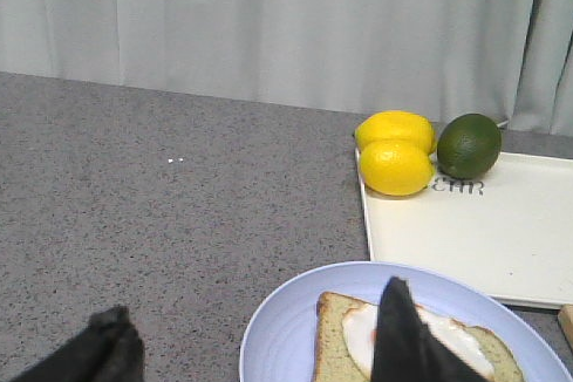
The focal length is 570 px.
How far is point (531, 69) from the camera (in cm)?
73.3
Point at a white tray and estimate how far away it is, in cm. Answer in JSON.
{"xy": [539, 234], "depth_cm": 57.6}
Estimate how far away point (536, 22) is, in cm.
70.3
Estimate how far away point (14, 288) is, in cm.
45.1
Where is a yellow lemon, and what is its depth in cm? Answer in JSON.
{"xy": [395, 168], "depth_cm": 57.7}
